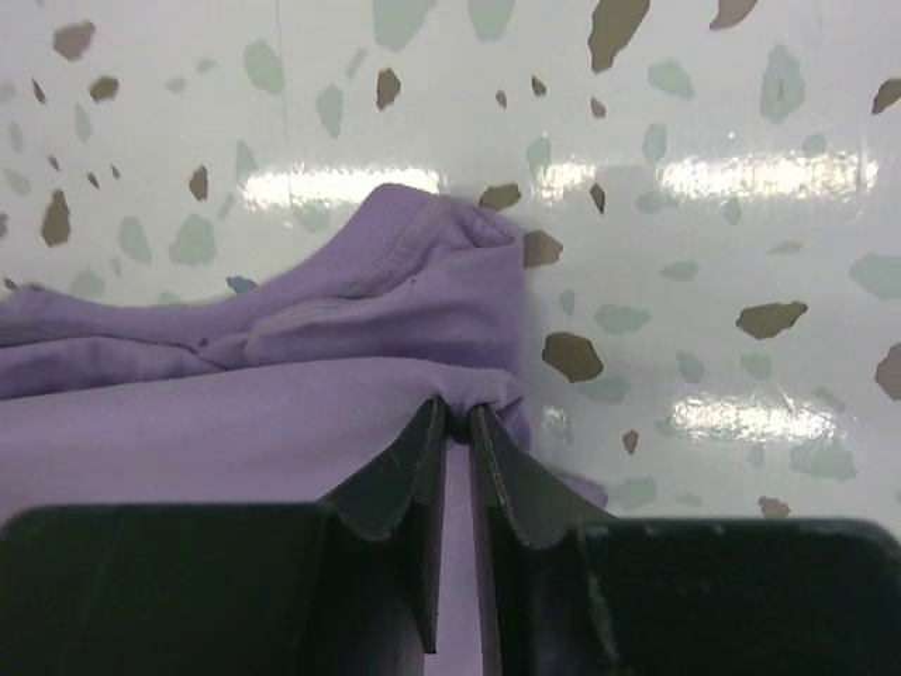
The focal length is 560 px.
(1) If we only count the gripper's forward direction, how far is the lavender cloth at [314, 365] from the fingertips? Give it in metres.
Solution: 0.040 metres
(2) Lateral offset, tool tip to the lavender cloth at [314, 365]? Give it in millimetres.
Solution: 52 millimetres left
